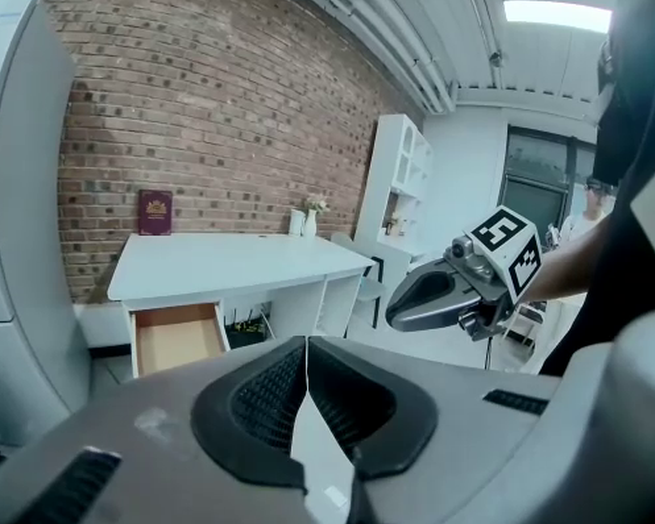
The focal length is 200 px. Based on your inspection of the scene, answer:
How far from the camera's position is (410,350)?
1546 mm

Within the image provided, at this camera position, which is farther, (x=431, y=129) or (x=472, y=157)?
(x=431, y=129)

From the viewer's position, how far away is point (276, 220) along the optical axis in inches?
51.65

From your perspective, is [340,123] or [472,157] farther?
[472,157]

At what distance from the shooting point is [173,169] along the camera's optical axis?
74.6 centimetres

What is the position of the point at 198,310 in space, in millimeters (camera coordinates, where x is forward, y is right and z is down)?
(650, -475, 191)

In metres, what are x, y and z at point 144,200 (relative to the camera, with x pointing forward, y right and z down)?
(0.671, -0.844, -0.270)

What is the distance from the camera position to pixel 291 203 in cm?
135.0

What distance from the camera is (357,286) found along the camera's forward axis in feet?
4.030

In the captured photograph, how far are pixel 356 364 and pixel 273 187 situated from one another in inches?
50.77

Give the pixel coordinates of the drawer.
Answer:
(175, 336)

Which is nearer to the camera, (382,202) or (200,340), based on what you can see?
(200,340)

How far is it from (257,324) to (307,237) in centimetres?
73.1

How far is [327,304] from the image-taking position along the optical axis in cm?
137.2

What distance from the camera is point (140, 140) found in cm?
57.7

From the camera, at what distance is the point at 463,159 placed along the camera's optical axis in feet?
6.969

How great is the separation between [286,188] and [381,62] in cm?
171.6

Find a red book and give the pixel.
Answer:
(154, 212)

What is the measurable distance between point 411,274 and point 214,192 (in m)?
1.074
